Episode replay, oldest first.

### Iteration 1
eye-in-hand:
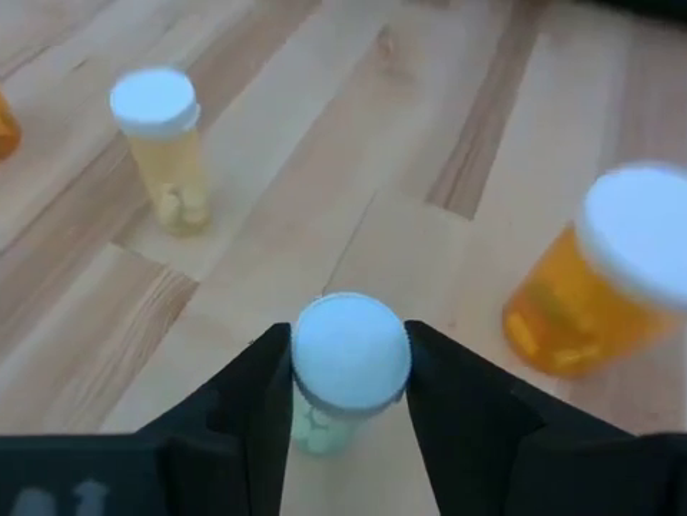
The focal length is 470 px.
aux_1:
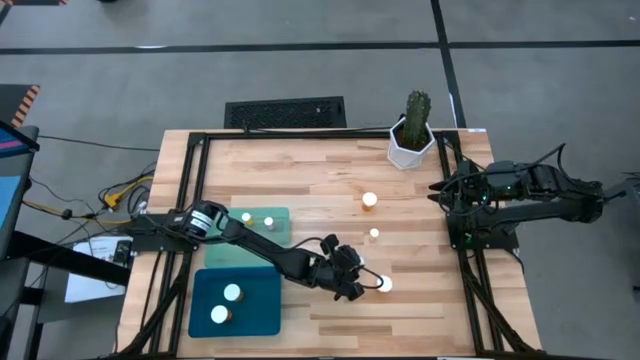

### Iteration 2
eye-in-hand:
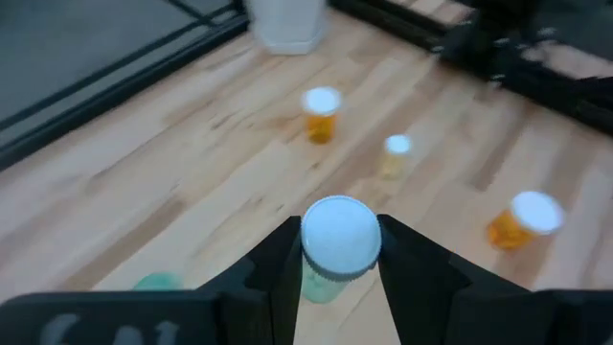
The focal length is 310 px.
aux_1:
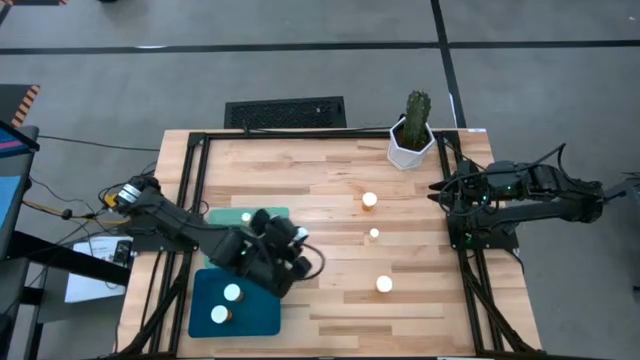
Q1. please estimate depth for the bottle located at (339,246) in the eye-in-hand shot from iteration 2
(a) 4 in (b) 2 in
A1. a

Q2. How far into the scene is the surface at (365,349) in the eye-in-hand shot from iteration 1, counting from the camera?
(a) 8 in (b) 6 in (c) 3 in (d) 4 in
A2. d

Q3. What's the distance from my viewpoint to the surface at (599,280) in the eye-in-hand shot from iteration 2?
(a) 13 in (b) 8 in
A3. a

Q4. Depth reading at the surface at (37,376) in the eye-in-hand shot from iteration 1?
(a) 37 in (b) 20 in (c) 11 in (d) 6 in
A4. d

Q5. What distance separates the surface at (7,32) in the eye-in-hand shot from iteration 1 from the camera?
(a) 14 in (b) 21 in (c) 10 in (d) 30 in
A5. c

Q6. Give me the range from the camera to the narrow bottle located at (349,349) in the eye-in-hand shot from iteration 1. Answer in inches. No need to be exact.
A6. 4 in

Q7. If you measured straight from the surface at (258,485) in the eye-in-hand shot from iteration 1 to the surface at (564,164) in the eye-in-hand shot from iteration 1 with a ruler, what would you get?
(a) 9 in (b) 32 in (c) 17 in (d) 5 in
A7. a

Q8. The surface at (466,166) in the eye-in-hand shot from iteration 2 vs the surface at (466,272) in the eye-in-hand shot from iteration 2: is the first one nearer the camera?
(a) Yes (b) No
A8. b

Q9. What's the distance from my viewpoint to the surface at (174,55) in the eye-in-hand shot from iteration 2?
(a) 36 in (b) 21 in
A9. b

